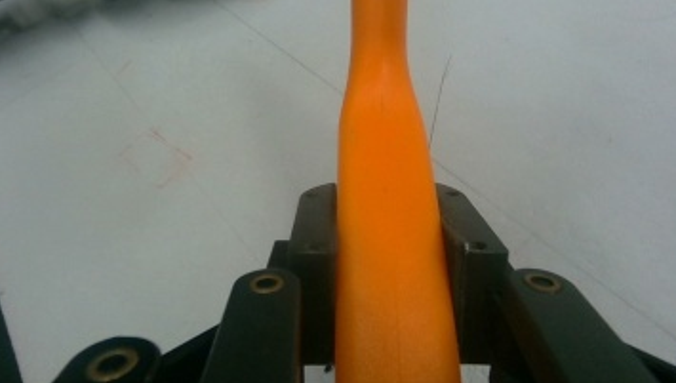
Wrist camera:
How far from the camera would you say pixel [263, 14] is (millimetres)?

around 285 millimeters

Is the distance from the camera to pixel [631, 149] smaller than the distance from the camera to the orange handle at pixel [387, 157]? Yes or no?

no

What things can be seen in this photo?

A smooth orange object, likely a handle, is held between dark gripper fingers over a pale marked surface.

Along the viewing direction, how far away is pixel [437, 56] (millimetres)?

around 232 millimeters

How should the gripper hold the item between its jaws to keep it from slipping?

Firmly, with even pressure from both sides.

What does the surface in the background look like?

It is a pale, whitish-grey flat surface with some thin lines and faint reddish marks on it.

